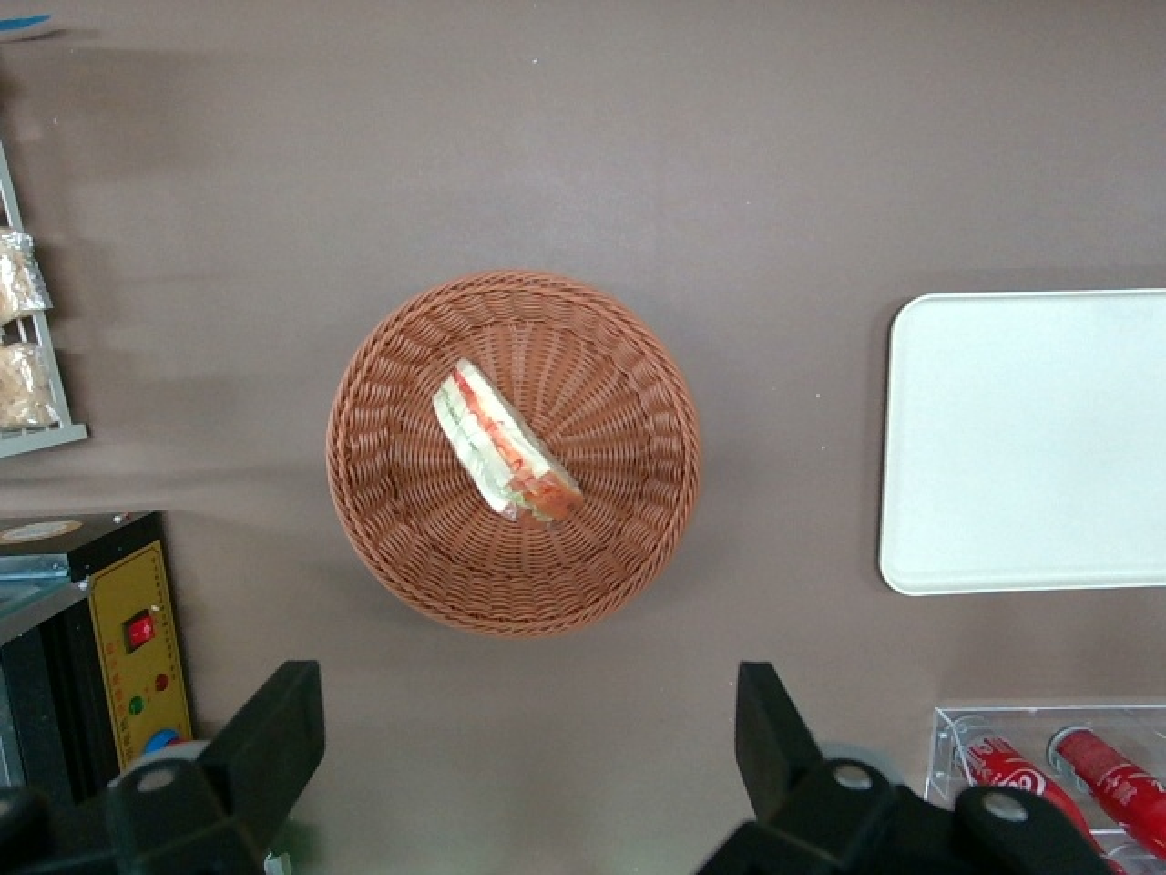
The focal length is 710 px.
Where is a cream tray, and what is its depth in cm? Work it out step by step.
Position in the image: (1032, 440)
Edge pixels: (1022, 292), (1022, 591)
Span in pixels = 591 - 292 = 299 px
True span ~ 26.7 cm
Distance from the camera = focal length * true span / span in pixels = 710 * 26.7 / 299 = 63.4 cm
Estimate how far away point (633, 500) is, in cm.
60.2
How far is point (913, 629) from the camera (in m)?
0.646
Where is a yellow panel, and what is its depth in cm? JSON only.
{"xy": [130, 638], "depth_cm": 54.8}
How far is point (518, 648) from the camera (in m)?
0.639
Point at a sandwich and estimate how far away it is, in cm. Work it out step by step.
Position in the image: (503, 443)
Edge pixels: (469, 473), (526, 425)
Span in pixels = sqrt((526 - 469)**2 + (473 - 425)**2) = 75 px
True span ~ 5.3 cm
Distance from the camera = focal length * true span / span in pixels = 710 * 5.3 / 75 = 50.2 cm
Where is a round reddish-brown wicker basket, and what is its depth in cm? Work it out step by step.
Position in the image: (383, 529)
Edge pixels: (327, 453), (698, 453)
Span in pixels = 698 - 327 = 371 px
True span ~ 29.0 cm
Distance from the camera = focal length * true span / span in pixels = 710 * 29.0 / 371 = 55.5 cm
